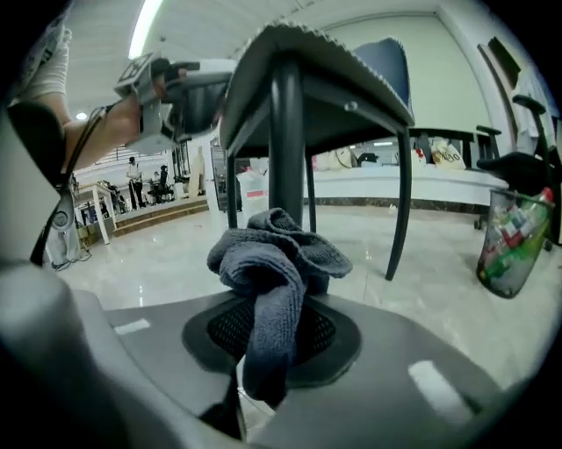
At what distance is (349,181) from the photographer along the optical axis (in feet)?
4.029

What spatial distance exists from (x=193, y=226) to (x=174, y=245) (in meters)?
0.513

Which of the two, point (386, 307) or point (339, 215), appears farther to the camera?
point (339, 215)

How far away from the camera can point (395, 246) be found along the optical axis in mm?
262

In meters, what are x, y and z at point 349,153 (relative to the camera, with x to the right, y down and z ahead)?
(0.781, -0.750, 1.268)

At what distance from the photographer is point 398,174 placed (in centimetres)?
92.8

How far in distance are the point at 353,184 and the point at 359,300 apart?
124.1 centimetres

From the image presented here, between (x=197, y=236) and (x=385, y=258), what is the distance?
44.03 inches

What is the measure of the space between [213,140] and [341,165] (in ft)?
5.497

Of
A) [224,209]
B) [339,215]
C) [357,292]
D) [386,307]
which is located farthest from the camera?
[224,209]

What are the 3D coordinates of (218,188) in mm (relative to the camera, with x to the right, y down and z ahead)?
(-879, -488, 1793)

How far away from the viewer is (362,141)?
0.281 meters

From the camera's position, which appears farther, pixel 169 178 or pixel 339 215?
pixel 169 178

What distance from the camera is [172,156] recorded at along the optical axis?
5574 millimetres

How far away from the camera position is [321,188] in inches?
56.29

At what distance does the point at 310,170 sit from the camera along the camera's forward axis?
0.514 m

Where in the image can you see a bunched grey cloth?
(279, 250)

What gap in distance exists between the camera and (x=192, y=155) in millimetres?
3332
